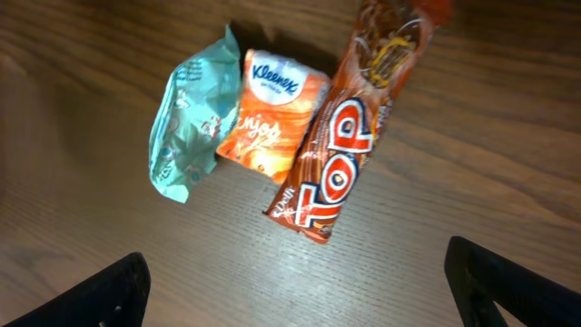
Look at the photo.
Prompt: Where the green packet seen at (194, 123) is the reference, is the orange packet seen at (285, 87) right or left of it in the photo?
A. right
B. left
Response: A

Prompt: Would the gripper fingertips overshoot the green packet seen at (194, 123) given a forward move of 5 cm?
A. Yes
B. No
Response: B

